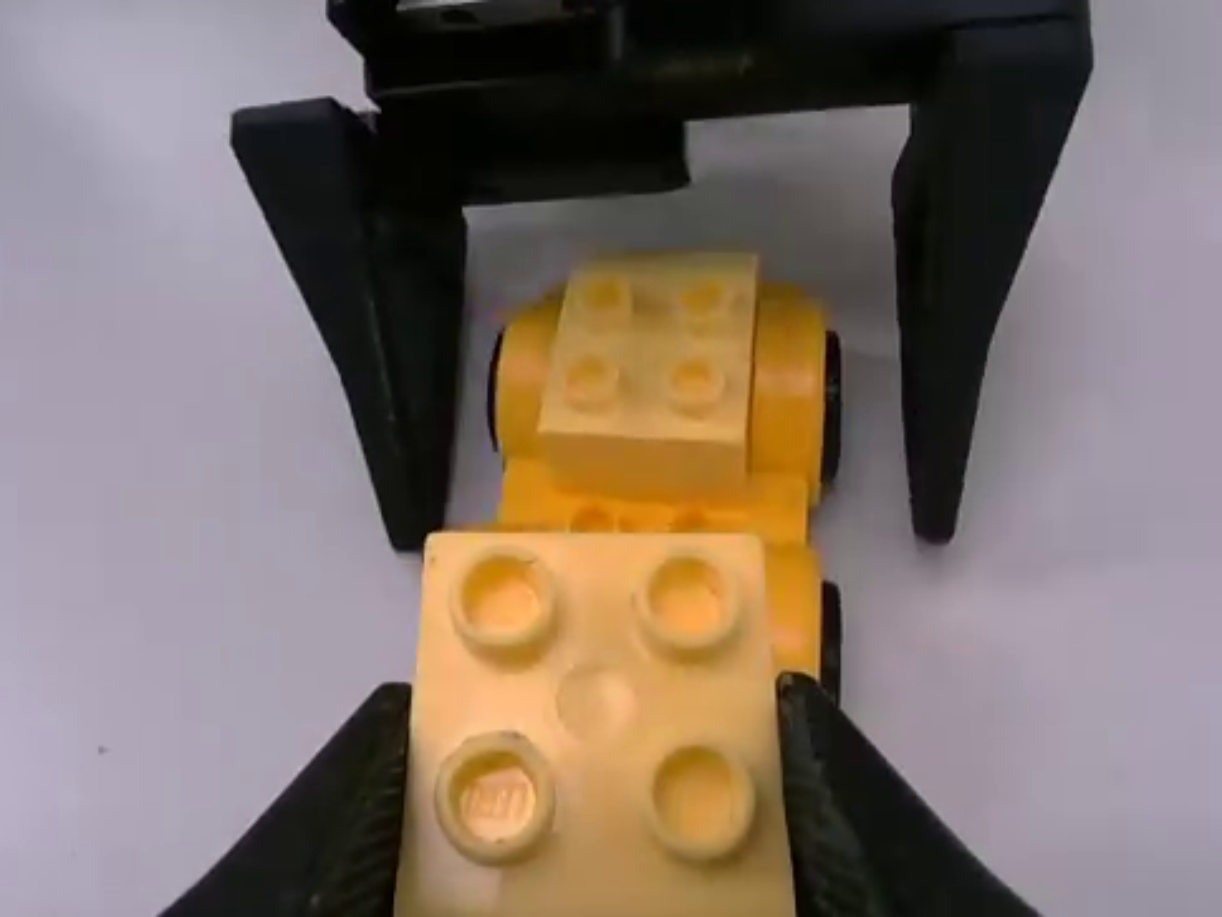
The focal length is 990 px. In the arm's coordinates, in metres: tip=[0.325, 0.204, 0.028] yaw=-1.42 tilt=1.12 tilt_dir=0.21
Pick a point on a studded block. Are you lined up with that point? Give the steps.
Studded block: pixel (597, 627)
Where the gripper would land if lowered straight down: (593, 736)
Gap right in the picture ≈ 0.002 m
Gap up in the picture ≈ 0.006 m
Picture right, in the arm's axes = (cos(yaw), sin(yaw)) = (cos(-1.42), sin(-1.42)) = (0.150, -0.989)
Picture up, in the arm's axes = (-sin(yaw), cos(yaw)) = (0.989, 0.150)
Move = gap right × picture right + gap up × picture up = 0.002 × (0.150, -0.989) + 0.006 × (0.989, 0.150) = (0.006, -0.001) m
New position = tip + move = (0.325, 0.204) + (0.006, -0.001) = (0.331, 0.203) m
Distance to move = √(0.006² + (-0.001)²) = 0.006 m
Lined up (within 0.02 m)? 0.006 < 0.02, so yes
